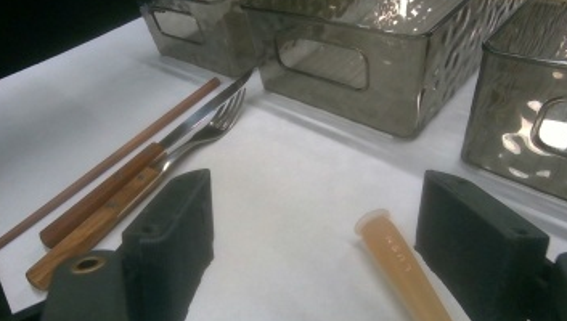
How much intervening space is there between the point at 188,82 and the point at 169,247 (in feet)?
1.055

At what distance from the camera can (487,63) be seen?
17.2 cm

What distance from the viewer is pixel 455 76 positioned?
0.252 meters

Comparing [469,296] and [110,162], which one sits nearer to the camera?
[469,296]

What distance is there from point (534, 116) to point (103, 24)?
61.3 cm

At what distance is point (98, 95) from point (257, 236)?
274mm

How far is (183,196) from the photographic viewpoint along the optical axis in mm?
80

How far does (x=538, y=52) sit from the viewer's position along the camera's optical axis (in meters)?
0.271

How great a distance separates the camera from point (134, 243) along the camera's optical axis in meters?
0.064

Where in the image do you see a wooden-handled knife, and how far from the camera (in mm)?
(106, 191), 237 mm

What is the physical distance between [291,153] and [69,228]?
15.6cm

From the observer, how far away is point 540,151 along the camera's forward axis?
18.0cm

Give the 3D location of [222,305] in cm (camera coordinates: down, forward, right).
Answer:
(7.6, 17.9, -3.2)

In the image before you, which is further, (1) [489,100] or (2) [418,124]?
(2) [418,124]

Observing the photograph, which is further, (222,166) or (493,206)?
(222,166)

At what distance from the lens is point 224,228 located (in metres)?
0.216

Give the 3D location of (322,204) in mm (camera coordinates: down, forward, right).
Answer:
(28, 217, 24)

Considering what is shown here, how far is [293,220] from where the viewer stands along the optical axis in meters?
0.212
